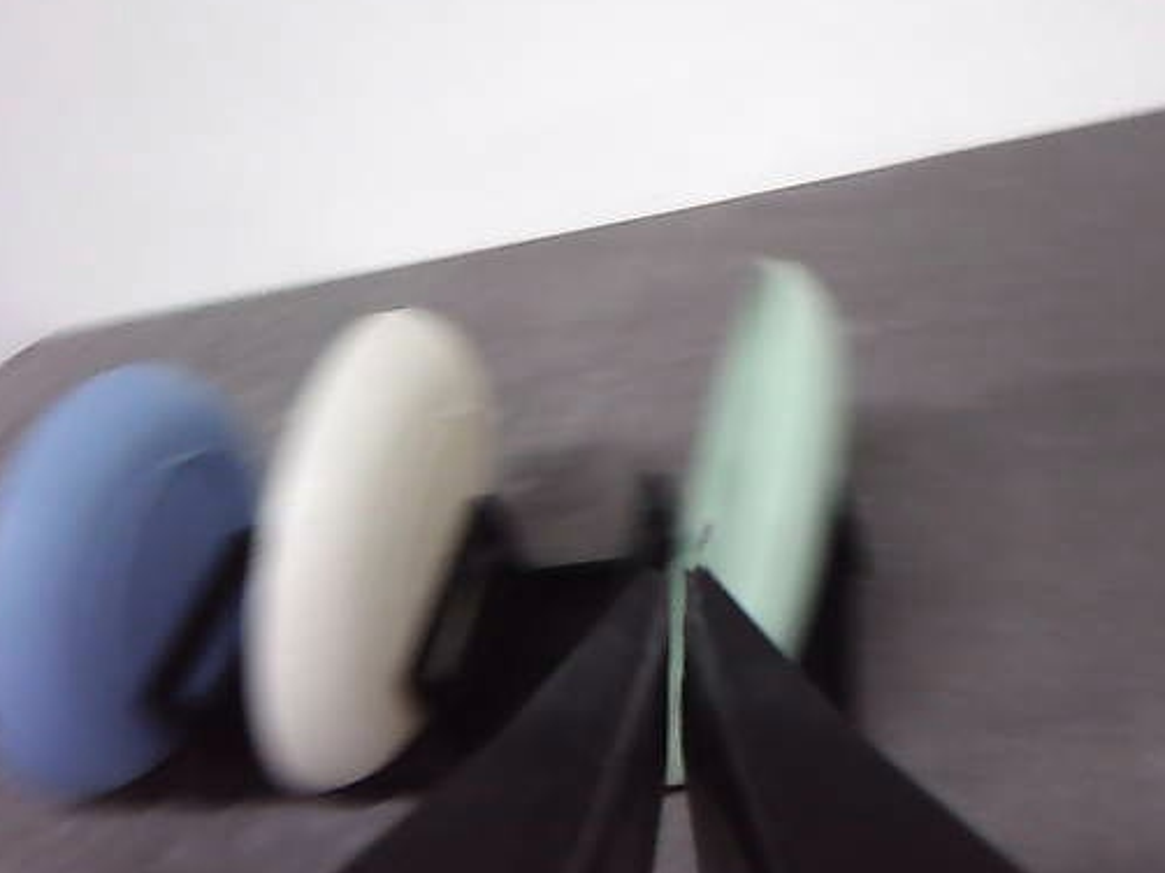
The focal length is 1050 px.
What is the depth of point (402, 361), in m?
0.413
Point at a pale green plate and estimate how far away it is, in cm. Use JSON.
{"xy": [764, 451], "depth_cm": 31.0}
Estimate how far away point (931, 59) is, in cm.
70.1
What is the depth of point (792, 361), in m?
0.339
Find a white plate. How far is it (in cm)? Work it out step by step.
Position in the image: (363, 539)
Edge pixels: (288, 784), (429, 312)
Size in the image = sqrt((429 - 288)**2 + (784 - 312)**2) = 493 px
Real size ~ 18.8 cm
Distance from the camera = focal length * real size / size in the image = 1050 * 18.8 / 493 = 40.0 cm
